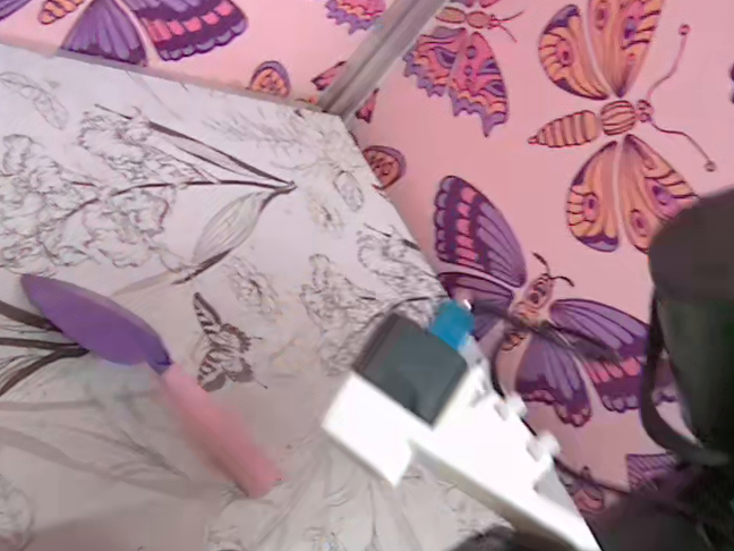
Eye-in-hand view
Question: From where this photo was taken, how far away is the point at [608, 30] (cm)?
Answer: 81.8 centimeters

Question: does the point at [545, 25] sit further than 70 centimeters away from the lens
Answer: Yes

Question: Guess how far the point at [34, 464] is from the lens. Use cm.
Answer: 41.2 centimeters

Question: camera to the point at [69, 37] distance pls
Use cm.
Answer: 68.1 centimeters

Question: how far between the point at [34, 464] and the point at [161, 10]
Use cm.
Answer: 45.6 centimeters

